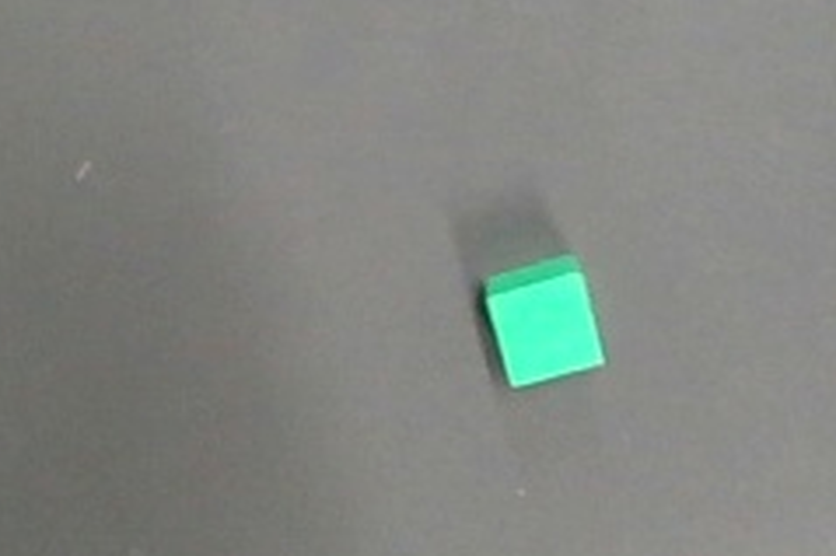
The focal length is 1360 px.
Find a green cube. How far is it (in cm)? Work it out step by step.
Position in the image: (536, 302)
Endpoints: (528, 269), (559, 376)
Apparent size = √((559 − 528)² + (376 − 269)²) = 111 px
Actual size ≈ 4.3 cm
Distance = focal length × actual size ÷ apparent size = 1360 × 4.3 ÷ 111 = 52.7 cm
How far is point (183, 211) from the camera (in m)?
0.518
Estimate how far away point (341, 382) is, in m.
0.541
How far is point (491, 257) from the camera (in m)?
0.521
